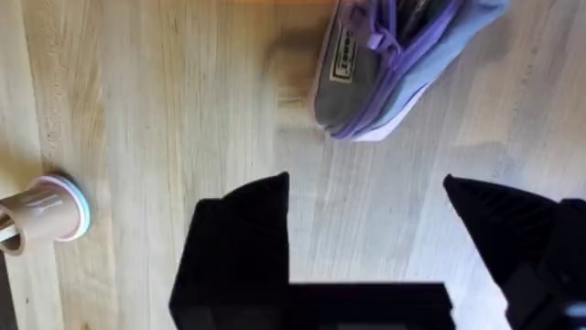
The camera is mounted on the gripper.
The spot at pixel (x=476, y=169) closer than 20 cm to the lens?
No

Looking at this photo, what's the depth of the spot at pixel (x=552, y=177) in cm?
25.7

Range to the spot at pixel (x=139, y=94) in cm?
33.1

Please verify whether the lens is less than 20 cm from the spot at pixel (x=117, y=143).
No

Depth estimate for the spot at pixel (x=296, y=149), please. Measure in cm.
30.4

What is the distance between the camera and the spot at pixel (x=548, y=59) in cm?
23.7

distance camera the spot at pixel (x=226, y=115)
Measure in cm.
31.3

